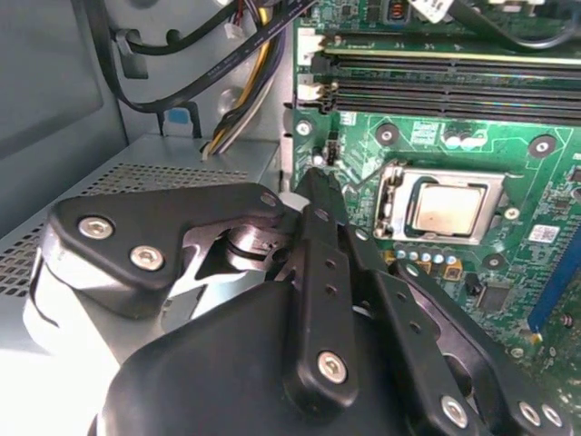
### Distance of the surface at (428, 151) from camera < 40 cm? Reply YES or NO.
YES.

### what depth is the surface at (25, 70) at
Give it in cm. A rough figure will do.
15 cm, roughly.

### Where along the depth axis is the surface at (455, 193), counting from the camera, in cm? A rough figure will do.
Estimated at 19 cm.

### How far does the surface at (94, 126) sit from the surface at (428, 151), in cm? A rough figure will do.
My estimate is 19 cm.

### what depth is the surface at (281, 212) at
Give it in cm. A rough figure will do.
Roughly 11 cm from the viewpoint.

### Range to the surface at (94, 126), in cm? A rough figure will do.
Approximately 20 cm.

